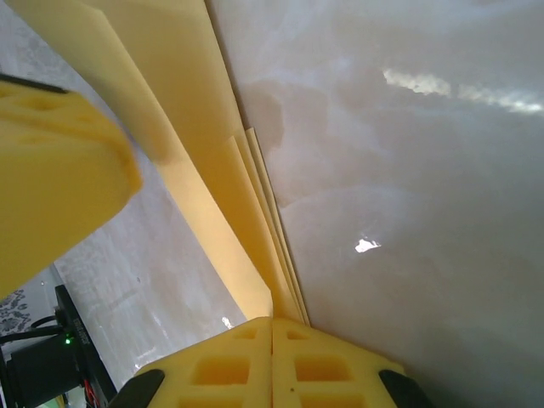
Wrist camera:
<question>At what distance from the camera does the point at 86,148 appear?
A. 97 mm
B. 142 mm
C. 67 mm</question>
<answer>C</answer>
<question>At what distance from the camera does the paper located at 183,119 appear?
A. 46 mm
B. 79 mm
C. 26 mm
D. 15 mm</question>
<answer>B</answer>
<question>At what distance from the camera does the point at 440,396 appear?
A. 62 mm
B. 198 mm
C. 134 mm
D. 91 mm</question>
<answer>A</answer>
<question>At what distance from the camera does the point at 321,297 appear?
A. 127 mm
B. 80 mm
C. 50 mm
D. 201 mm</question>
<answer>B</answer>
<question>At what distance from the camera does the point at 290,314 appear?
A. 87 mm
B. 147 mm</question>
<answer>A</answer>
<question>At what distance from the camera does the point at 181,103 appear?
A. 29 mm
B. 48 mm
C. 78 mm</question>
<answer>C</answer>
